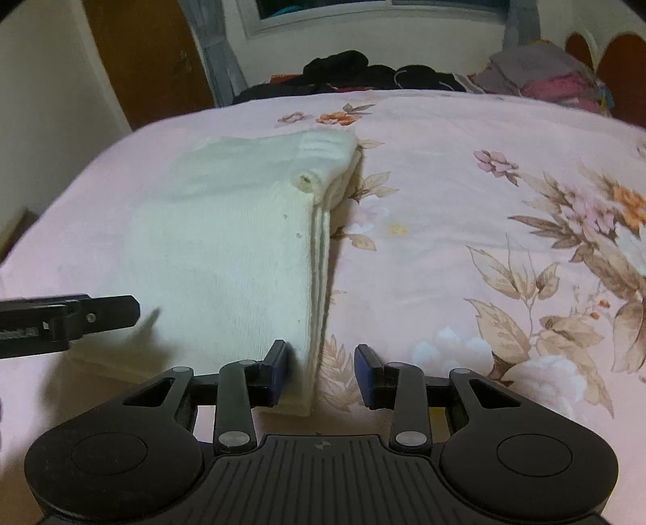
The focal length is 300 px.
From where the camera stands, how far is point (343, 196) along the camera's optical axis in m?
0.235

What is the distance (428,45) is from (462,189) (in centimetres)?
177.9

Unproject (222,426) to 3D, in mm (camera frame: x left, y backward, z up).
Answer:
(24, -61, -34)

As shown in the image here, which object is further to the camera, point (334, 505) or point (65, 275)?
point (65, 275)

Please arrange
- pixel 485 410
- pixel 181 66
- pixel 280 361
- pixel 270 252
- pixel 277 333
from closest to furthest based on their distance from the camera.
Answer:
pixel 485 410
pixel 280 361
pixel 277 333
pixel 270 252
pixel 181 66

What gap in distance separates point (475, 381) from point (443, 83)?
1285mm

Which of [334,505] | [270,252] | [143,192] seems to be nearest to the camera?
[334,505]

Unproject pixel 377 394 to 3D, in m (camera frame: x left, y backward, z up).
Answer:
(-0.018, -0.093, -0.038)

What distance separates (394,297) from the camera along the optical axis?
0.541ft

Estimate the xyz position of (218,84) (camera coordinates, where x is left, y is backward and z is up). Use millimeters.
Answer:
(644, -1481, 1188)

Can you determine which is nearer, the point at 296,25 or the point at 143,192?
the point at 143,192

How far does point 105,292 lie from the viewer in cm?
20.4

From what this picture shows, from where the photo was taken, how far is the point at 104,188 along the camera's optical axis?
13.41 inches

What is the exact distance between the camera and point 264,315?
153 millimetres

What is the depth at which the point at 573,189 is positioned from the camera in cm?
19.9

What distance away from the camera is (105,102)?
1626 millimetres

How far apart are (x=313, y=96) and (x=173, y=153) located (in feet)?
0.762

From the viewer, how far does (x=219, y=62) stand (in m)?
1.391

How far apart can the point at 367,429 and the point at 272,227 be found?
0.128m

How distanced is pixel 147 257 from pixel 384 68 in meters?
1.303

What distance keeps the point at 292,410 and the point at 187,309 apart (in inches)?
3.53

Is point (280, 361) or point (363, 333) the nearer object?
point (280, 361)

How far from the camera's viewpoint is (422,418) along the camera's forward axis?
6.5 centimetres
